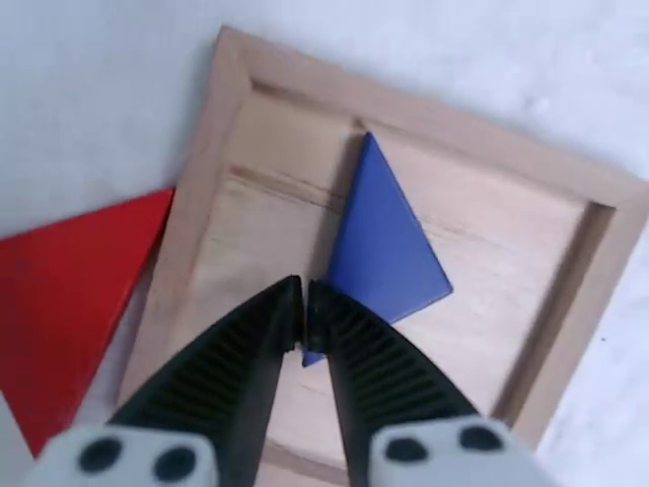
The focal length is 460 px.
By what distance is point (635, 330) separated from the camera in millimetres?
130

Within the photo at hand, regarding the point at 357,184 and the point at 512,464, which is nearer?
the point at 512,464

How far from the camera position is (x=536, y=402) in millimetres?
129

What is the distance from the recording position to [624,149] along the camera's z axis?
0.399 ft

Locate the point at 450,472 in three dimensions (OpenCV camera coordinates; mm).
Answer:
(17, 34, 69)

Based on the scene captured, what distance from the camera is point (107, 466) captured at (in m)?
0.069

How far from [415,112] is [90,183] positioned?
0.288 ft

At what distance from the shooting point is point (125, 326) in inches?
5.28

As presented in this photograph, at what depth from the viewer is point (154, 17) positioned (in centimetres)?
11.5

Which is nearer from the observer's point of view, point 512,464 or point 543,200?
point 512,464

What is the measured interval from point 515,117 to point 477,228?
0.101 feet

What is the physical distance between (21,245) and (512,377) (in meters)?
0.142

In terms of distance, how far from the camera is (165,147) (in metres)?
0.121

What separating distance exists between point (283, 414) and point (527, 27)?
125 millimetres

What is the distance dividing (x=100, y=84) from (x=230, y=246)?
0.172ft

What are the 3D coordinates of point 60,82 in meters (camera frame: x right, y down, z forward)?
(-0.071, -0.041, 0.118)

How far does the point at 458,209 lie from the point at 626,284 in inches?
2.01

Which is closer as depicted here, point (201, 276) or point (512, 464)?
point (512, 464)

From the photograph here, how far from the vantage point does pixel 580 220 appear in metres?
0.124

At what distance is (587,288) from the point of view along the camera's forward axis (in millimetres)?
124

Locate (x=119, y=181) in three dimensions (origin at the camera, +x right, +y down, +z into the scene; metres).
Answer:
(-0.058, -0.017, 0.122)
